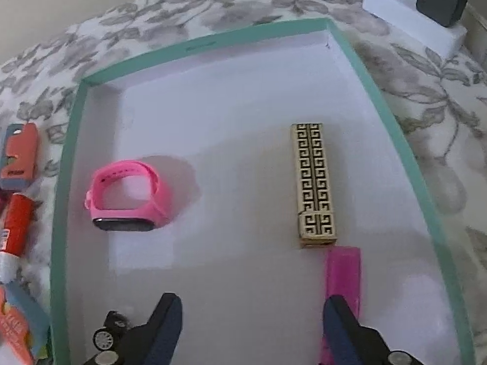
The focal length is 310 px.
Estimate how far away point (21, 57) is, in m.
0.336
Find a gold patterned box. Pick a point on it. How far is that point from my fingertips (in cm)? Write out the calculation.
Where the fingertips would meet: pixel (252, 302), depth ≈ 12.9 cm
Gold patterned box: pixel (314, 195), depth ≈ 17.1 cm
Forward = object depth − fingertip depth = 17.1 − 12.9 = 4.2 cm
Right of the fingertips ≈ 3.6 cm
Down from the fingertips ≈ -5.0 cm
Distance = √(forward² + right² + down²) = √(4.2² + 3.6² + (-5.0)²) = 7.5 cm
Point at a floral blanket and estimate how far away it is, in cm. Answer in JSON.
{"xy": [468, 143], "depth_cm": 19.3}
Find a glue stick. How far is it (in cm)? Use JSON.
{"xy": [20, 211], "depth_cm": 20.1}
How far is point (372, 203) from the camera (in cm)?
18.1
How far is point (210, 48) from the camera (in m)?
0.233
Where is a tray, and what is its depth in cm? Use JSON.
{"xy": [209, 108], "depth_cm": 22.5}
